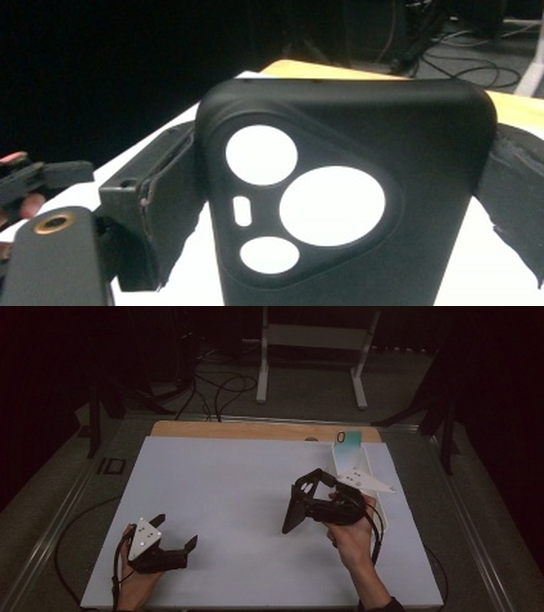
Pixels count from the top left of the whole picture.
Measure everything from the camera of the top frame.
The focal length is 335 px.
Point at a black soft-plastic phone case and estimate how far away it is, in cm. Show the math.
Pixel: (343, 191)
Edge pixels: (206, 193), (470, 193)
Apparent size = 470 - 206 = 264 px
Actual size ~ 7.0 cm
Depth = focal length * actual size / apparent size = 335 * 7.0 / 264 = 8.9 cm
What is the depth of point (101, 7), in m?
0.931
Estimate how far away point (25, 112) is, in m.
0.832
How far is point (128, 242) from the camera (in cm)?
6.8
